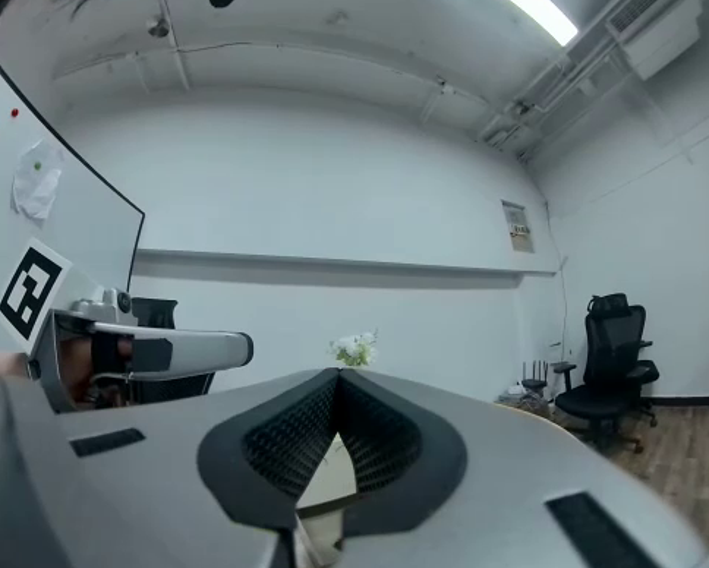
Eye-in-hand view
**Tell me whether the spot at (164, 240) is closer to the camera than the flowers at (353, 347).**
no

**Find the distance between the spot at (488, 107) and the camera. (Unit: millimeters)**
about 1607 mm

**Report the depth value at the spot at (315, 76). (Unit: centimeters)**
about 144.3 cm

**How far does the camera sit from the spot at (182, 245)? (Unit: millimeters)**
about 1103 mm

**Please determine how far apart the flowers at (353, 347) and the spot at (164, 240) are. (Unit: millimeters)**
about 1293 mm

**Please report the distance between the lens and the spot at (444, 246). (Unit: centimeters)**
about 160.5 cm

